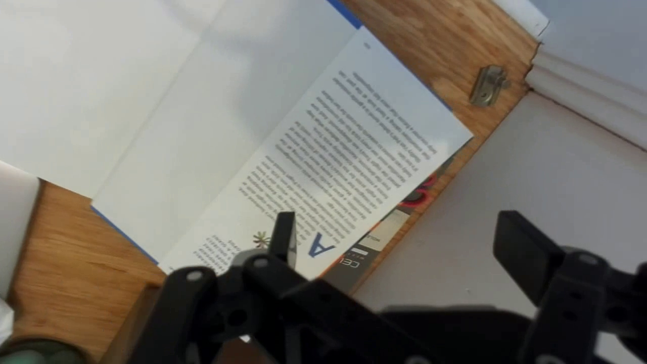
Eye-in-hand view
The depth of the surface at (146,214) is 282 millimetres.
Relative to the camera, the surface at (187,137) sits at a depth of 261 millimetres.
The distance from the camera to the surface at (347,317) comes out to 85 millimetres.
